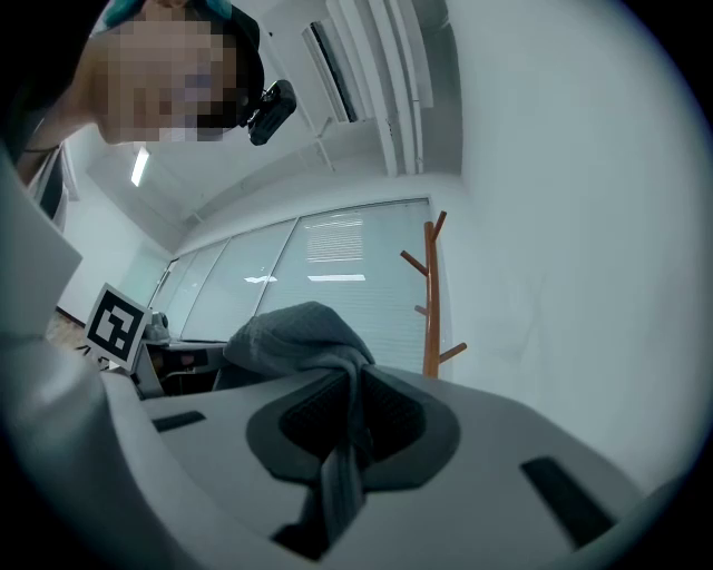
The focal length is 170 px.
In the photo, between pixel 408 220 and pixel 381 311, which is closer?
pixel 381 311

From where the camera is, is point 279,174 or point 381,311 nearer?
point 381,311

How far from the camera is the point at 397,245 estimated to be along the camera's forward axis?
35.60 inches

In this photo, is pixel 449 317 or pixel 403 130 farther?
pixel 403 130

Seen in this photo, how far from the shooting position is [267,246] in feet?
4.04

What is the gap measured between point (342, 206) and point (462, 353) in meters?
1.21

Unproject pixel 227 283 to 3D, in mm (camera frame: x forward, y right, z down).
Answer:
(1152, -1035, 3)

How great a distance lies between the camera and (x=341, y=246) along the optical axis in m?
1.01

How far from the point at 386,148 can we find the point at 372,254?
0.96 meters

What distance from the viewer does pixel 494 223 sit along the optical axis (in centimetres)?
67.7

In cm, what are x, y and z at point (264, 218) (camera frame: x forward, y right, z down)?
(153.2, -94.8, -65.7)

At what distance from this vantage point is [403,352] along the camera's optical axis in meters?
0.64

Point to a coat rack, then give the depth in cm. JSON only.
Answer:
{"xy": [429, 300], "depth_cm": 37.3}

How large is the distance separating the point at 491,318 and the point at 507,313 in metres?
0.08

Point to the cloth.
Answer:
(343, 481)

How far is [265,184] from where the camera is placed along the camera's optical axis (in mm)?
2176

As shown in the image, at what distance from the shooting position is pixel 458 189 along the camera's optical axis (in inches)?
39.79

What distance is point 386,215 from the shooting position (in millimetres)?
1061

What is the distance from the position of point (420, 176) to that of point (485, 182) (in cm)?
62.6
